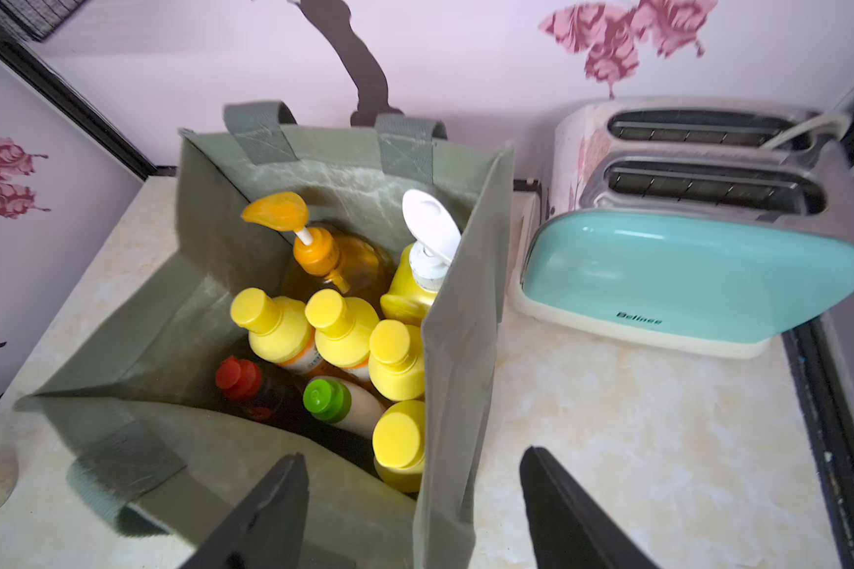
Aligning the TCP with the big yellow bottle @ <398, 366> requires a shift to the left.
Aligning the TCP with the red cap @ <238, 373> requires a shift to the left.
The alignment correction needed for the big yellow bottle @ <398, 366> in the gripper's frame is 1 cm left and 6 cm down.
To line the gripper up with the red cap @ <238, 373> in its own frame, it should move 14 cm left and 9 cm down.
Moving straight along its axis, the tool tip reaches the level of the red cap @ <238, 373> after 14 cm.
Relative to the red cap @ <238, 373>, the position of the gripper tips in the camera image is lower.
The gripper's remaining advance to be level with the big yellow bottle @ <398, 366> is 11 cm.
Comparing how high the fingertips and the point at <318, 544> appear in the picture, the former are higher.
